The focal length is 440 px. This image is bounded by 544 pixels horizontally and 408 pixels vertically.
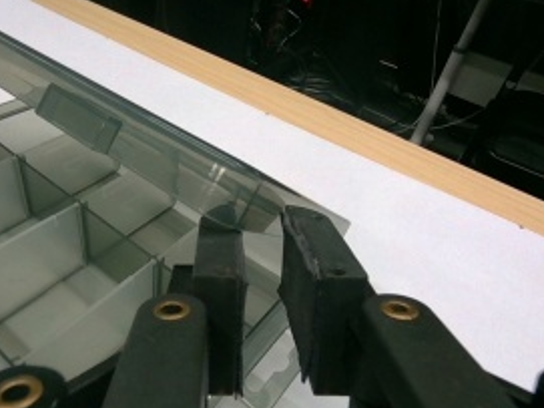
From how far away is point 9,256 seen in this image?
165 millimetres

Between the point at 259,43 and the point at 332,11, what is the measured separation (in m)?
0.34

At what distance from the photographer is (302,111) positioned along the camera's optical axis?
16.84 inches

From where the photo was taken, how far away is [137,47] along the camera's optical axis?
0.47m

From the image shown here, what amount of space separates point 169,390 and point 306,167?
27.0 cm

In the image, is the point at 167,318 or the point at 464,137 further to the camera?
the point at 464,137

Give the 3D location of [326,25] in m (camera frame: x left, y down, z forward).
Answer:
(-0.216, -0.730, 1.837)

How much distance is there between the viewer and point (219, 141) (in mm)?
321

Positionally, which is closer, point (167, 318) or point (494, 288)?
point (167, 318)

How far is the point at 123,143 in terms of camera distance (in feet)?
0.38

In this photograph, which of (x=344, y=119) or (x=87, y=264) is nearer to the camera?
(x=87, y=264)

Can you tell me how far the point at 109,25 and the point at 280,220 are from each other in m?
0.49

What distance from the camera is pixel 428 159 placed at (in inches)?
15.78

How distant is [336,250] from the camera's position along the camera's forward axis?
0.09 m

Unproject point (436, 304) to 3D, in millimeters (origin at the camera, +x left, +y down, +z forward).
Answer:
(-86, 53, 240)

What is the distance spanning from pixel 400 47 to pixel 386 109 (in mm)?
238

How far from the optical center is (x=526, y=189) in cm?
92.2
